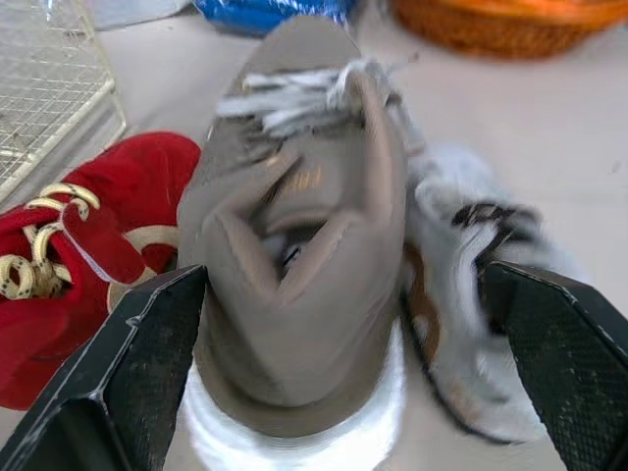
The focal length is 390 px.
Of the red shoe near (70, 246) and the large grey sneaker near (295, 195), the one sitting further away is the red shoe.
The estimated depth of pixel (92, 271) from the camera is 0.15m.
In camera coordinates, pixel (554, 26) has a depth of 0.27m.
